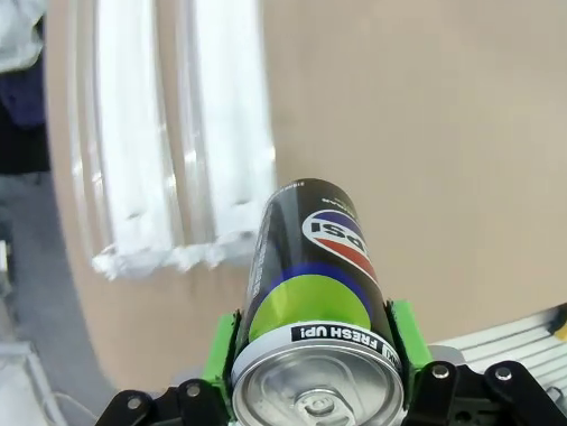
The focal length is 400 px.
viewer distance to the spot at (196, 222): 17.3 in
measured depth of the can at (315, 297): 4.7 in
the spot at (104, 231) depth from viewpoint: 17.2 in
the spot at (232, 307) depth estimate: 18.0 in
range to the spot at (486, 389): 3.7 in
